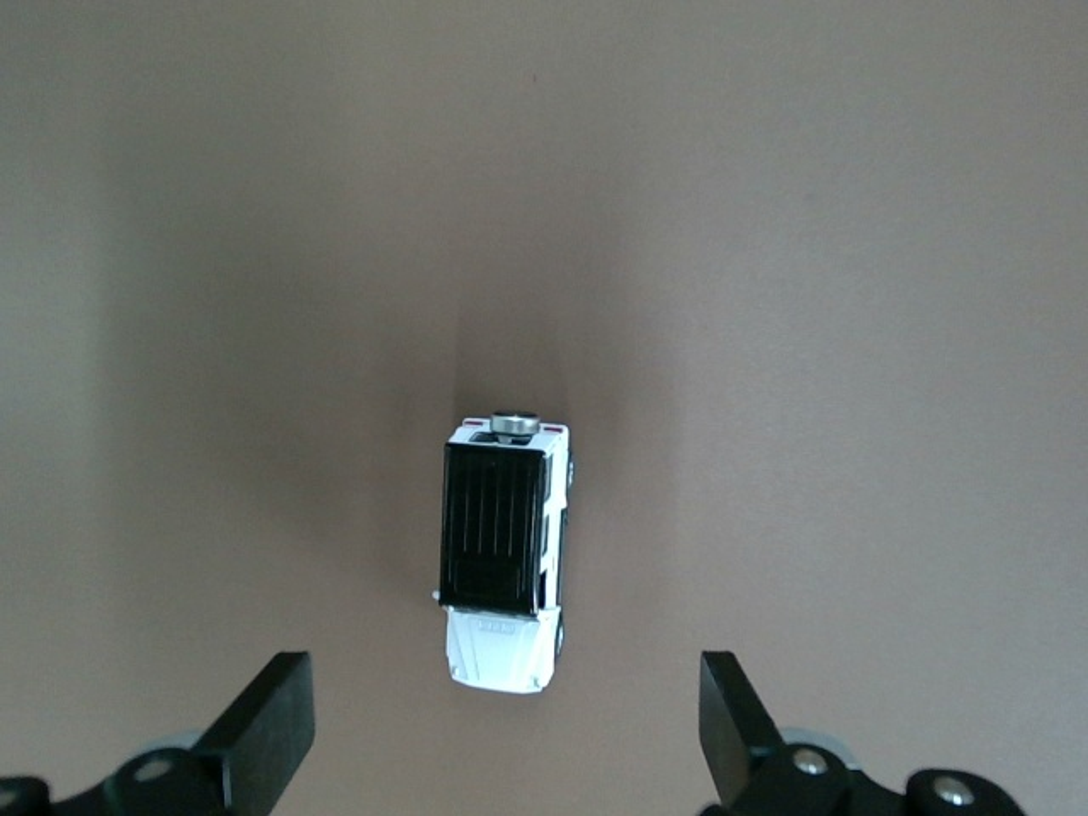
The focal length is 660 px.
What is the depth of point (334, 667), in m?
0.344
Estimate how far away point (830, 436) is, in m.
0.295
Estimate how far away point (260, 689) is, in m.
0.131
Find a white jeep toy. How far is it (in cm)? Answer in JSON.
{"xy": [507, 459], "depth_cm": 26.7}
